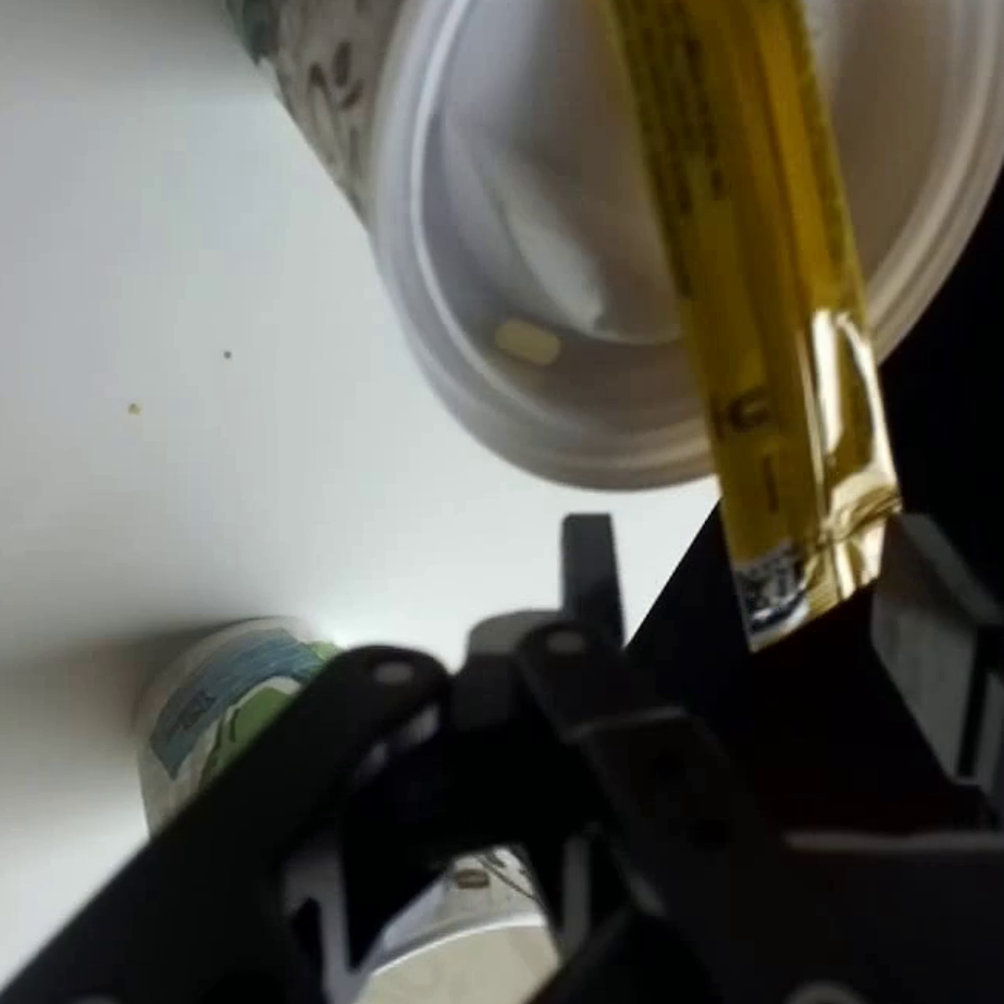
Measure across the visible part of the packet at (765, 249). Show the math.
True size ≈ 2.4 cm
Endpoints: (672, 274), (851, 228)
Apparent size = √((851 − 672)² + (274 − 228)²) = 185 px
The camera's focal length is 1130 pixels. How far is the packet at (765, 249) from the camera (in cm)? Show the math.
Distance from the camera = focal length × true size ÷ apparent size = 1130 × 2.4 ÷ 185 = 14.7 cm
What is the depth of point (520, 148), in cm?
13.7
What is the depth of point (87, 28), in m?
0.202
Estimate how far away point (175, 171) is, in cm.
22.2
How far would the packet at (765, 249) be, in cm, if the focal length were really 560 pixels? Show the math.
Distance from the camera = focal length × true size ÷ apparent size = 560 × 2.4 ÷ 185 = 7.3 cm
